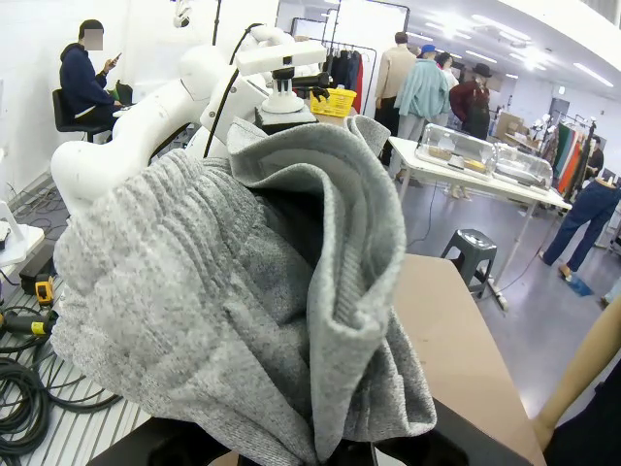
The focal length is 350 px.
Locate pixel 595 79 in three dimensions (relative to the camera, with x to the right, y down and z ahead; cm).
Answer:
(436.6, -249.4, 368.9)

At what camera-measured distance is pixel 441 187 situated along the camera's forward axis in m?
4.099

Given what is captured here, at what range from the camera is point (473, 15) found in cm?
346.0

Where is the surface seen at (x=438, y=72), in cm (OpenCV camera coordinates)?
(134.1, -178.6, 326.2)

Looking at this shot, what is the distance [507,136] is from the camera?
15.936ft

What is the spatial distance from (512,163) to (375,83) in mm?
2534

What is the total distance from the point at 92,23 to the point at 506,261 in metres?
3.720

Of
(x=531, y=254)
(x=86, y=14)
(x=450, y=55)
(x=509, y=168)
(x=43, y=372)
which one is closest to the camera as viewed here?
(x=43, y=372)

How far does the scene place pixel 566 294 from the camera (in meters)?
2.552

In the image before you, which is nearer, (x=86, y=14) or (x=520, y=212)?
(x=86, y=14)

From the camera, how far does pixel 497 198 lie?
4.242 meters

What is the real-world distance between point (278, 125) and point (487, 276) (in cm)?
237.3

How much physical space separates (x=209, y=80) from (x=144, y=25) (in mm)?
3147

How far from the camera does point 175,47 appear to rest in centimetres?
224.2

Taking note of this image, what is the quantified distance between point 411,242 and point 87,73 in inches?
115.55

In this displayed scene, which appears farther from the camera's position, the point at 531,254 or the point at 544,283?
the point at 531,254

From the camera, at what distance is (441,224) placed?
125.31 inches

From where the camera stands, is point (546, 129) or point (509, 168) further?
point (546, 129)

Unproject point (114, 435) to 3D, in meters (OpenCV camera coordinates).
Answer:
(-0.347, 0.341, 0.485)

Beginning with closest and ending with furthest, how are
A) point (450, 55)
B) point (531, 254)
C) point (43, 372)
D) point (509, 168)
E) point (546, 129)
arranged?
point (43, 372) < point (509, 168) < point (531, 254) < point (450, 55) < point (546, 129)

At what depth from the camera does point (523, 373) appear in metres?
1.721

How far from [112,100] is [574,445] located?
3159 millimetres

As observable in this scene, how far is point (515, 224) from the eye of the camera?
11.744 ft
